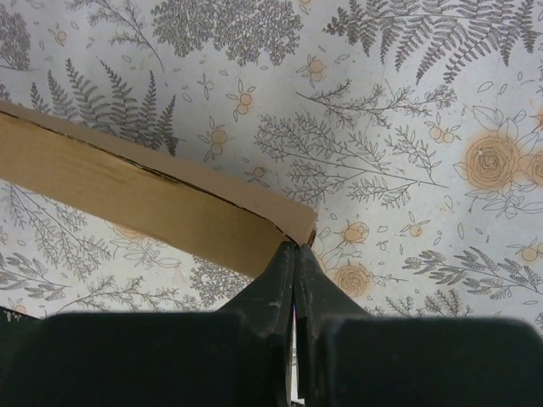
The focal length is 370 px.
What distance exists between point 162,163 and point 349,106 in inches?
6.47

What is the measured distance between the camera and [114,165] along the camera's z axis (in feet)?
0.56

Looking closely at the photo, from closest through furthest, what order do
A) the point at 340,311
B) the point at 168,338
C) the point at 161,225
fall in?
the point at 168,338, the point at 340,311, the point at 161,225

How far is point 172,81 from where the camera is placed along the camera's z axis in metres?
0.30

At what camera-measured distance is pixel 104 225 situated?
32.1cm

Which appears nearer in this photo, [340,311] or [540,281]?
[340,311]

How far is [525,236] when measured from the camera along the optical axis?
0.882 feet

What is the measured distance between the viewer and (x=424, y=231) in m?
0.28

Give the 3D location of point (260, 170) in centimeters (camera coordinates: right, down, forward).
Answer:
(-0.9, -2.6, 29.7)

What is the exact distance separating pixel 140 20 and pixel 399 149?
23.2 centimetres

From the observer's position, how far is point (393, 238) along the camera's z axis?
0.934ft

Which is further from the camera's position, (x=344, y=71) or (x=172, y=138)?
(x=172, y=138)

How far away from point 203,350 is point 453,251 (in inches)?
11.38

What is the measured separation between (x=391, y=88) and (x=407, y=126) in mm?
32

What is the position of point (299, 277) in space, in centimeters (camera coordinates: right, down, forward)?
(0.8, 2.1, 10.5)

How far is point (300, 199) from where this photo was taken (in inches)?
11.59

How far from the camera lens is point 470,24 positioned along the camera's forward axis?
0.27 metres

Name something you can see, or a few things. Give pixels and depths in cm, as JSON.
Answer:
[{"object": "box", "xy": [103, 187], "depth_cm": 17.4}]
